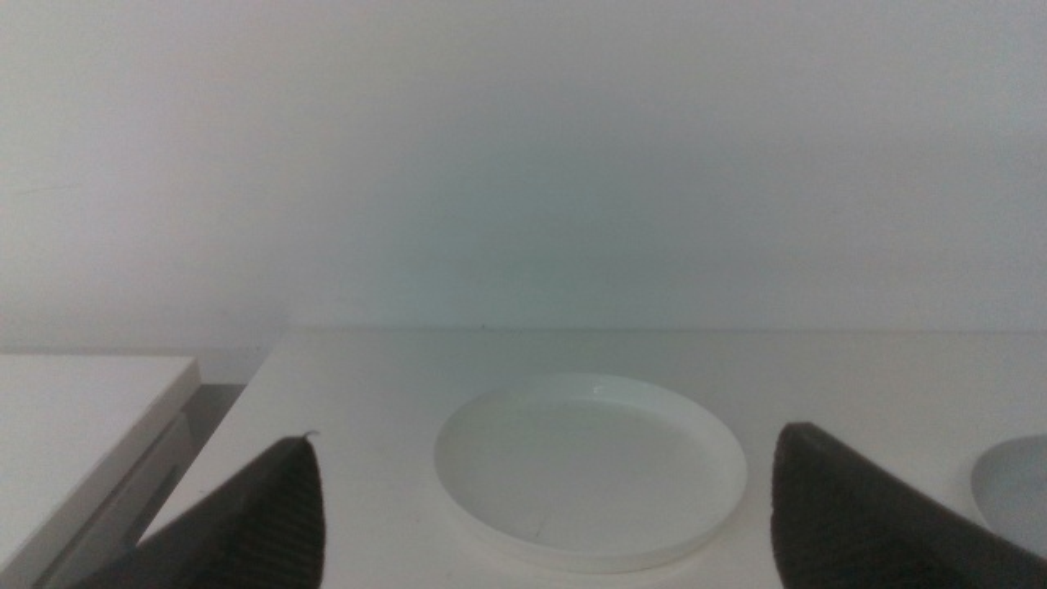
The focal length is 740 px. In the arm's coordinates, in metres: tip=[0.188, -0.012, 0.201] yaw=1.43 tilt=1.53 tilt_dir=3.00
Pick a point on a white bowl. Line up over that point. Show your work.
White bowl: at (589, 468)
Spot straight below the gripper: below the image
Gap right in the image ≈ 0.046 m
Gap up in the image ≈ 0.283 m
Image right, in the arm's axes = (cos(yaw), sin(yaw)) = (cos(1.43), sin(1.43)) = (0.140, 0.990)
Image up, in the arm's axes = (-sin(yaw), cos(yaw)) = (-0.990, 0.140)
Move = gap right × image right + gap up × image up = 0.046 × (0.140, 0.990) + 0.283 × (-0.990, 0.140) = (-0.274, 0.085) m
New position = tip + move = (0.188, -0.012) + (-0.274, 0.085) = (-0.086, 0.073) m
Distance to move = √((-0.274)² + 0.085²) = 0.287 m
Lined up to begin with (within 0.02 m)? 0.287 ≥ 0.02, so no
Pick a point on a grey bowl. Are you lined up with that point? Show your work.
Grey bowl: at (1015, 490)
Spot straight below the gripper: below the image
Gap right in the image ≈ 0.296 m
Gap up in the image ≈ 0.262 m
Image right, in the arm's axes = (cos(yaw), sin(yaw)) = (cos(1.43), sin(1.43)) = (0.140, 0.990)
Image up, in the arm's axes = (-sin(yaw), cos(yaw)) = (-0.990, 0.140)
Move = gap right × image right + gap up × image up = 0.296 × (0.140, 0.990) + 0.262 × (-0.990, 0.140) = (-0.218, 0.330) m
New position = tip + move = (0.188, -0.012) + (-0.218, 0.330) = (-0.030, 0.318) m
Distance to move = √((-0.218)² + 0.330²) = 0.396 m
Lined up (within 0.02 m)? 0.396 ≥ 0.02, so no
